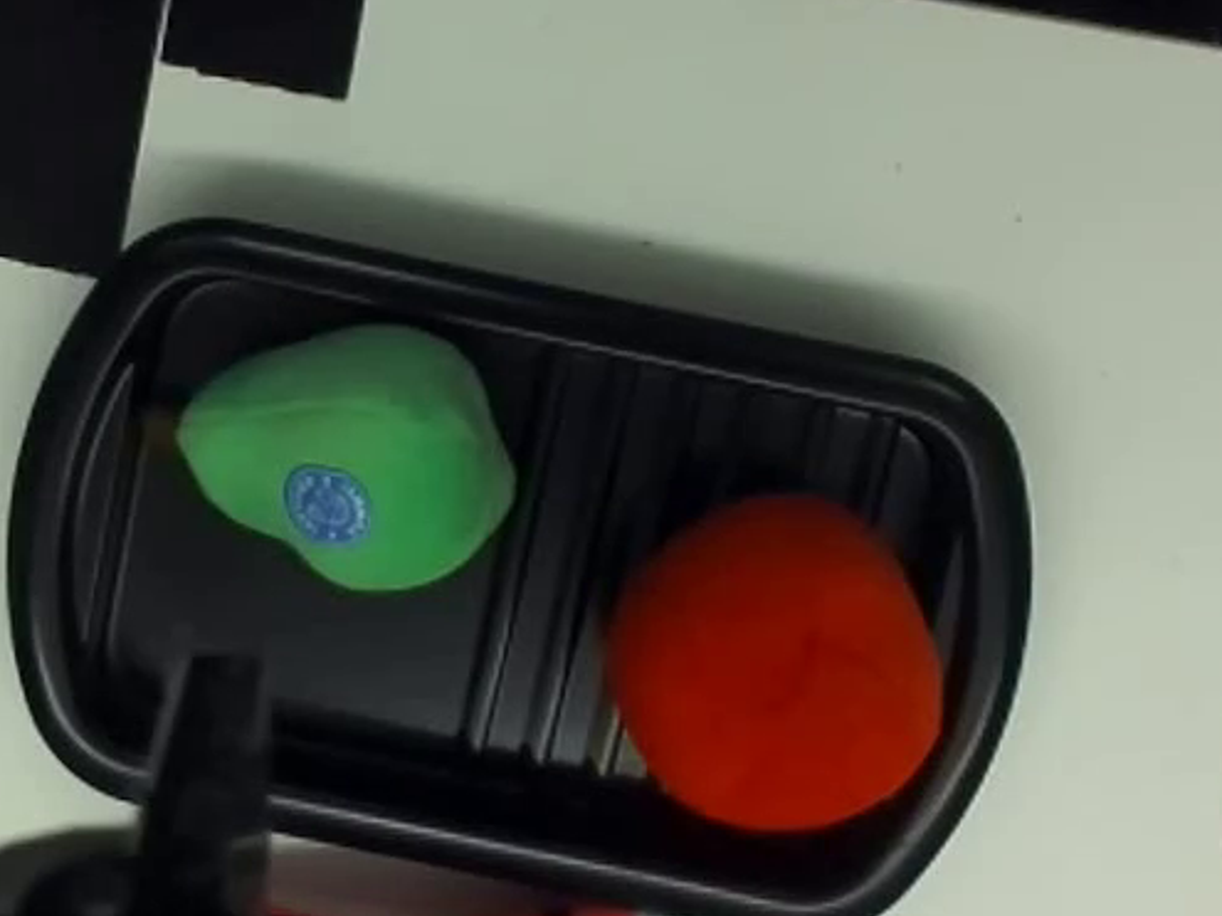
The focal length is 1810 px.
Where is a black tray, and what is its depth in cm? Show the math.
Location: (460, 766)
Edge pixels: (15, 478), (1013, 684)
Span in pixels = √((1013 − 15)² + (684 − 478)²) = 1019 px
Physical span ≈ 25.8 cm
Depth = focal length × physical span ÷ span in pixels = 1810 × 25.8 ÷ 1019 = 45.8 cm
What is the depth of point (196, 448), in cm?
44.6
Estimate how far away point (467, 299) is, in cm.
45.3
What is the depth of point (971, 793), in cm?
46.5
